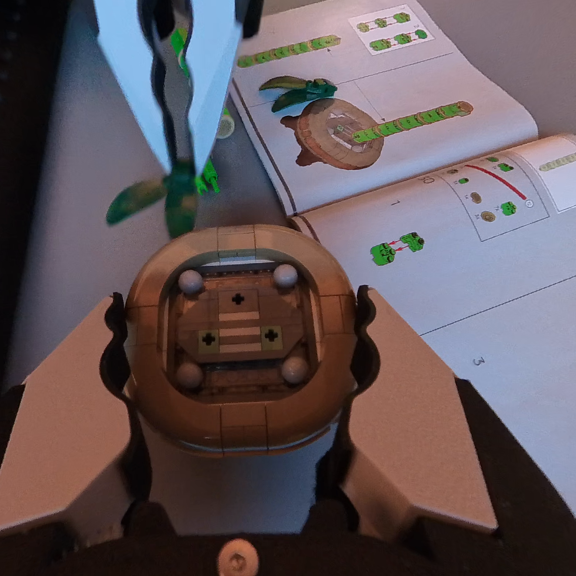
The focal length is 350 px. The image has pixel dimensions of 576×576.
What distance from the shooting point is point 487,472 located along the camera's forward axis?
0.225 feet

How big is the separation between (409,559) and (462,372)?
155 millimetres

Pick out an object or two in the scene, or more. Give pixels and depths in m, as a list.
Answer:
- rigid brown pot (240, 341): 0.131 m

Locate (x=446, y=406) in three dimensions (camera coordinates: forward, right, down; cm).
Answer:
(8.3, 3.5, 2.8)

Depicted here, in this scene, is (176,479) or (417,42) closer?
(176,479)

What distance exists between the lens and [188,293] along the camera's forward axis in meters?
0.14

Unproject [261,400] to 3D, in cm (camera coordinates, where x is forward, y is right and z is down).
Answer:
(12.7, -1.1, 4.3)

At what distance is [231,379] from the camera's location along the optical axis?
129mm

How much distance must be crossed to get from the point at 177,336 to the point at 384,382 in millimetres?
84

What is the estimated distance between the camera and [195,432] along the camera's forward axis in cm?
11.5

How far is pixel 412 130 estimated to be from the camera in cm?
26.0

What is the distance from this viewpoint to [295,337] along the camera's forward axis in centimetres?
13.4

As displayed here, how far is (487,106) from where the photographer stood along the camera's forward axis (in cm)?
27.2

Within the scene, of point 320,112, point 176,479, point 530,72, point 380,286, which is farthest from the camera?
point 530,72

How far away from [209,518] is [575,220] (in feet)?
0.83

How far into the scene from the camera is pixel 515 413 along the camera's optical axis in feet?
0.59

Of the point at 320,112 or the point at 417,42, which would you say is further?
the point at 417,42

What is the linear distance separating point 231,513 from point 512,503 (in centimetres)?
12.5
